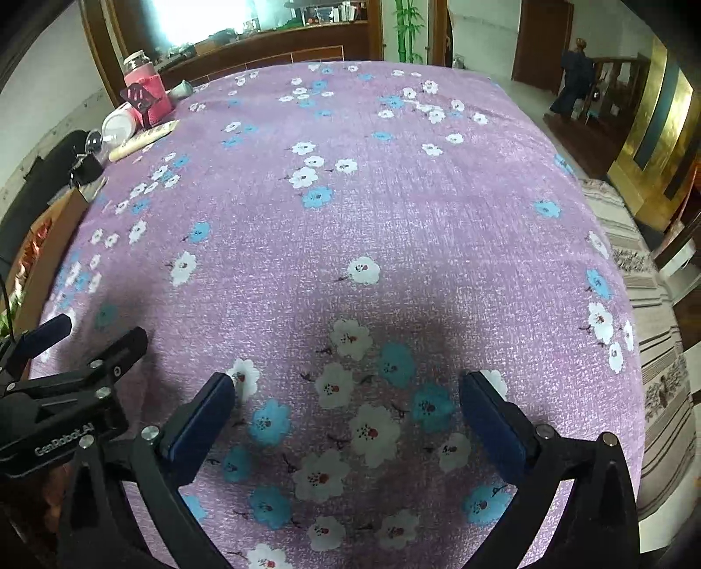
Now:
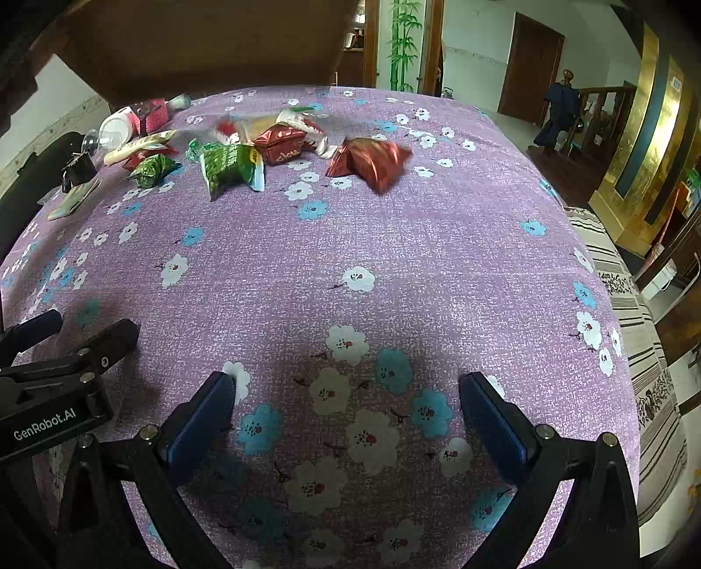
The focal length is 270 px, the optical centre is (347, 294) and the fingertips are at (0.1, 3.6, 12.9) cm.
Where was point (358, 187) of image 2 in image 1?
[364, 170]
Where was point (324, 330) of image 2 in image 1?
[329, 325]
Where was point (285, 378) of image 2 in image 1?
[292, 374]
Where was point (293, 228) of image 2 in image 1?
[298, 218]
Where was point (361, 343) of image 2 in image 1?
[365, 337]
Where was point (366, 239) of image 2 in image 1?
[371, 227]
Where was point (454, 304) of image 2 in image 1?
[460, 296]
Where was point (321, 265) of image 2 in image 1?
[326, 256]
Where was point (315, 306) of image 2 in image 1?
[320, 300]
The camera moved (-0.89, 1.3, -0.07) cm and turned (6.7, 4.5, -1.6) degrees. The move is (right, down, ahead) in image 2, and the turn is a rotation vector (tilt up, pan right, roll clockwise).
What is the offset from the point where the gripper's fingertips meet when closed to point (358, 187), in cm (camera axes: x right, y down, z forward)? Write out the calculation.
Match in image 1: (364, 170)
Lens distortion: too large to triangulate
Estimated depth ≈ 20.0 cm
Right of the camera ≈ 0.9 cm
Down from the camera ≈ -8.4 cm
From the fingertips = (right, down, depth) − fingertips = (0.9, -8.4, 20.0) − (0.1, 3.6, 12.9) = (0.8, -12.0, 7.1) cm
Would the fingertips close on that exact spot? no
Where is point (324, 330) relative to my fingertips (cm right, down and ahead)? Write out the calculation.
Match in image 1: (329, 325)
Lens distortion: small
Corrected for the turn = (329, 325) rotated by (-6.7, -4.5, 1.6) degrees = (306, 357)
Disparity in y = 357 − 330 = 27 px
Pixels from centre = 357 − 294 = 63 px
Depth = (focal length × move down − pixels from centre × move ahead) / disparity = (270 × 1.3 − 63 × (-0.07)) / 27 = (351 − (-4.41)) / 27 = 355.41 / 27 = 13.2 cm
Right of the camera = (x − centre x) × depth / focal length = (324 − 347) × 13.2 / 270 = -1.1 cm
Down from the camera = (y − centre y) × depth / focal length = (330 − 294) × 13.2 / 270 = 1.8 cm
From the fingertips = (right, down, depth) − fingertips = (-1.1, 1.8, 13.2) − (0.1, 3.6, 12.9) = (-1.2, -1.8, 0.3) cm
Would the fingertips close on that exact spot? no
